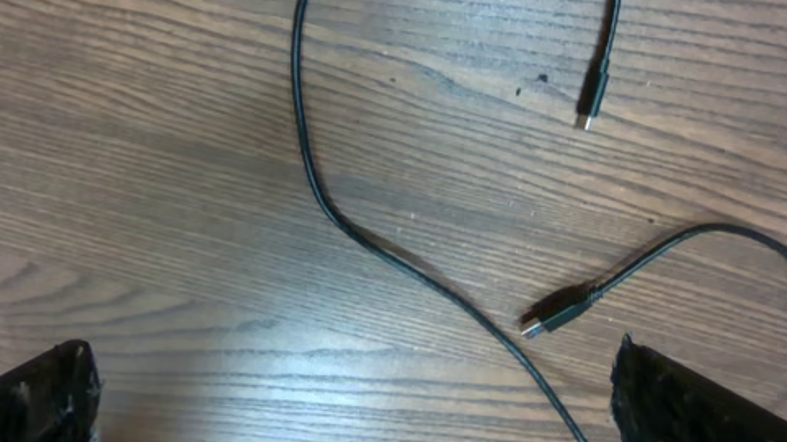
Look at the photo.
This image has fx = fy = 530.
[request] How far must I translate sideways so my jaws align with the small plug at (560, 309) (mm)? A rough figure will do.
[reply] About 111 millimeters right, I think.
[request] How far ahead along the tool axis is the small plug at (560, 309) from the TCP (mm)? A rough figure will do.
[reply] About 162 millimeters, forward only.
